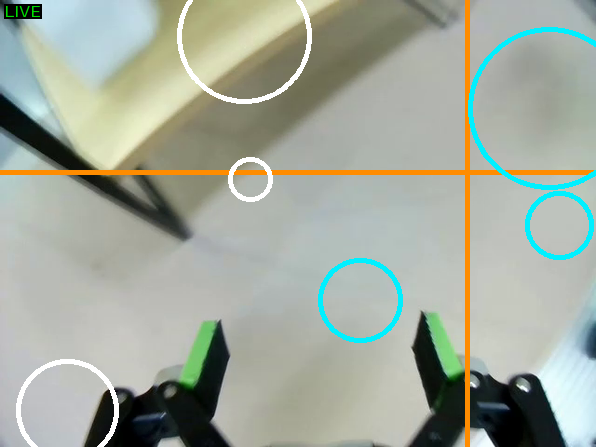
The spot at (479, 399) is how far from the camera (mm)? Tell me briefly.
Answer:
Approximately 86 mm.
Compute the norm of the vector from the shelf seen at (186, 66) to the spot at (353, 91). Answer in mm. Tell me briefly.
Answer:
Straight line: 250 mm.
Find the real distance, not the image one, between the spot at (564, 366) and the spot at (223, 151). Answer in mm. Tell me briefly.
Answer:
About 515 mm, straight-line.
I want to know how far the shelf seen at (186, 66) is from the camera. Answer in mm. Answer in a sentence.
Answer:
The camera is 175 mm from the shelf seen at (186, 66).
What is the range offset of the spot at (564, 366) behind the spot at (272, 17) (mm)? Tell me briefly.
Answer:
Something like 150 mm.
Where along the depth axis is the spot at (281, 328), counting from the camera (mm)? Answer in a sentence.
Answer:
I'd say 325 mm.
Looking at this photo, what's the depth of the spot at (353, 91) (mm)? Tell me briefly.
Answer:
Around 375 mm.
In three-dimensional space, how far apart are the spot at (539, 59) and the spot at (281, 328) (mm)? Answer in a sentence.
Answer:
My estimate is 602 mm.
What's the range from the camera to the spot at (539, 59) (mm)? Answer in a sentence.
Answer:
That's 422 mm.
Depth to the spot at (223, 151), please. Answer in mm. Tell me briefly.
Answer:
Depth: 352 mm.
